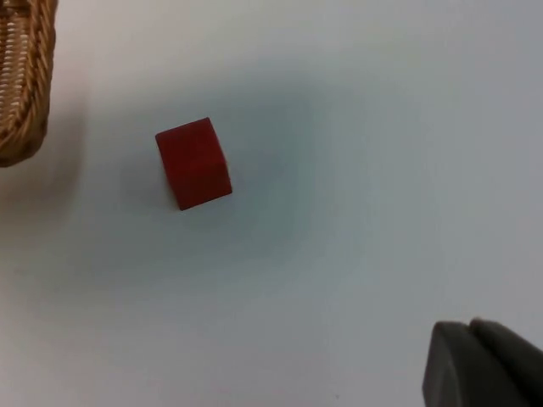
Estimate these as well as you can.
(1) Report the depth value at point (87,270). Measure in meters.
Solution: Estimated at 0.433 m.
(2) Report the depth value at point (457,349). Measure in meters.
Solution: Estimated at 0.102 m.
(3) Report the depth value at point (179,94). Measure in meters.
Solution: Estimated at 0.532 m.
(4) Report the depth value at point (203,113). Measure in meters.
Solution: Estimated at 0.516 m.
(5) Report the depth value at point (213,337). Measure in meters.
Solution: Estimated at 0.392 m.
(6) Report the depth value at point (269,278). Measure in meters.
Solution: Estimated at 0.414 m.
